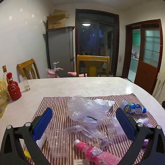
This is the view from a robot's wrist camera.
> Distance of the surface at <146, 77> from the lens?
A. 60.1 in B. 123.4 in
A
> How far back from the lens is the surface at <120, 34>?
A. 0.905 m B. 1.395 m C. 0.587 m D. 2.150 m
D
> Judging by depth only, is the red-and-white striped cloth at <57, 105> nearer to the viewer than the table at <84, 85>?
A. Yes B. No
A
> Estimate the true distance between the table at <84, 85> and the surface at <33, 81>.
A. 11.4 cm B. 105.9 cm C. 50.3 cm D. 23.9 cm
C
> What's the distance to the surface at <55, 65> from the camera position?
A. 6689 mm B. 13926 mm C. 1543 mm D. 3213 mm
C
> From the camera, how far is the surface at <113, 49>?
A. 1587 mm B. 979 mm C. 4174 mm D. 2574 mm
D
